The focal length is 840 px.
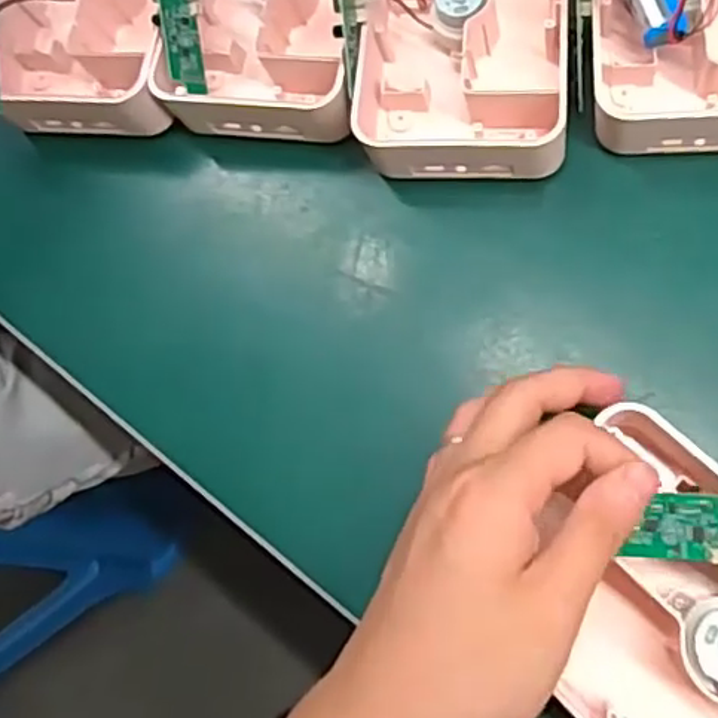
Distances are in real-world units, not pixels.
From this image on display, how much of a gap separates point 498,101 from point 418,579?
0.736 feet

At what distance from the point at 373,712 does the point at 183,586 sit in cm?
91.4

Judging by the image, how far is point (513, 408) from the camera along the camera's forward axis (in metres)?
0.324

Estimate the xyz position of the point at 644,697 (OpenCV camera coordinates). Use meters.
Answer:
(0.109, 0.124, 0.335)

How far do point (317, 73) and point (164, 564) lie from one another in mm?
804

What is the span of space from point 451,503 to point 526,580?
33 millimetres

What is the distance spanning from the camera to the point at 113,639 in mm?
1154

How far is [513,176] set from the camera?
38.7 centimetres

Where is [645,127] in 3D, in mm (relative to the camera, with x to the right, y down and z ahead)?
(132, -107, 363)

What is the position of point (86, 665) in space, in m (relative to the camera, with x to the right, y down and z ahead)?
(-0.322, 0.356, 1.151)

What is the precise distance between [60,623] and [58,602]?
0.042 meters

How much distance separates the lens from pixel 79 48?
426mm

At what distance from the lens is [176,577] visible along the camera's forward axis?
3.732 feet

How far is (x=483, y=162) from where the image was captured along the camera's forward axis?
386mm

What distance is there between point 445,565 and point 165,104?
0.875 feet

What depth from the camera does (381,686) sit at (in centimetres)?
28.3

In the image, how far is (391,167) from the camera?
0.396 meters

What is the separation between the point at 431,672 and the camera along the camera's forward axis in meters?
0.277
